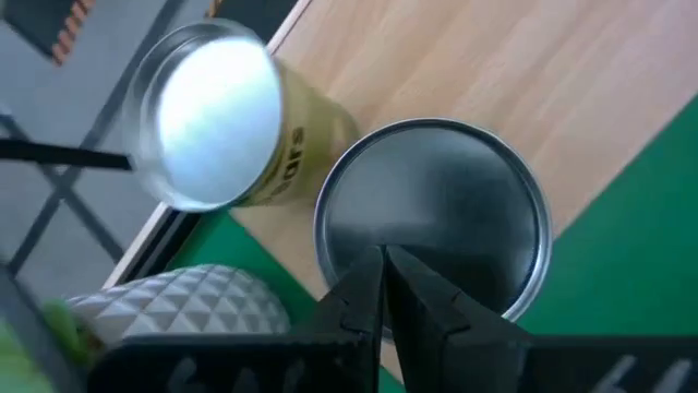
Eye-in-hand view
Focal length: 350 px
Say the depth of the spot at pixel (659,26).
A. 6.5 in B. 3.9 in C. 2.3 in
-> A
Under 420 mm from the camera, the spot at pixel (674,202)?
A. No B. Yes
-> B
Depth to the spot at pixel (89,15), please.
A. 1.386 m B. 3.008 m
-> A
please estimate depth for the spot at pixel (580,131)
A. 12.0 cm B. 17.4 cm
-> B
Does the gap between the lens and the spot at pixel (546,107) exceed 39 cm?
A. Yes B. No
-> B
